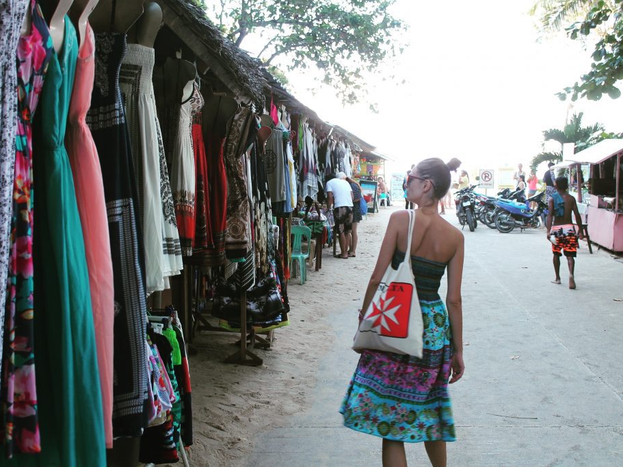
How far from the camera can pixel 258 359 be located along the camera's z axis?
5.62m

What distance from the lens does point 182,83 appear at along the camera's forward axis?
10.6 ft

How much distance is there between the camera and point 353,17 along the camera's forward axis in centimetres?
1600

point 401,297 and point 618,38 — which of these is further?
point 618,38

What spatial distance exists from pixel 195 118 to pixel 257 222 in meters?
1.52

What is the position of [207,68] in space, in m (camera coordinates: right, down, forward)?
(-0.67, -1.07, 3.93)

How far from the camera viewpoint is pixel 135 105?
257cm

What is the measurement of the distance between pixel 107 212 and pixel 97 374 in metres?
0.55

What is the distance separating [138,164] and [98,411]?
1.09 metres

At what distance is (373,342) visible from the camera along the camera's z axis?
9.30 ft

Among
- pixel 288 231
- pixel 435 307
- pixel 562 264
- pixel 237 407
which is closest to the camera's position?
pixel 435 307

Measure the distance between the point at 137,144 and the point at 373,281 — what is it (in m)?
1.28

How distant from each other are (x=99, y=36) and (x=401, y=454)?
86.2 inches

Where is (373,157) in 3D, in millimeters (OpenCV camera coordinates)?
(3375, -4162, 33311)

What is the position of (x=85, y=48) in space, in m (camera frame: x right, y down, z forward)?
(-0.72, -0.59, 1.93)

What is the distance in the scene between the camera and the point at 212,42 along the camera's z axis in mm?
3489

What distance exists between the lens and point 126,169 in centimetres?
207

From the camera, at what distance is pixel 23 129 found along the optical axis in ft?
5.40

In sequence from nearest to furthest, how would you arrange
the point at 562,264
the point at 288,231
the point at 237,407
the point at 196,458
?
the point at 196,458, the point at 237,407, the point at 288,231, the point at 562,264

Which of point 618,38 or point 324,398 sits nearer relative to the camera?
point 324,398

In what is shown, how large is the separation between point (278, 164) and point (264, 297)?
1562mm

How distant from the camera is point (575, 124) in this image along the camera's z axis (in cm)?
2288

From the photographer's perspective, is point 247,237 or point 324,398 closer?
point 247,237
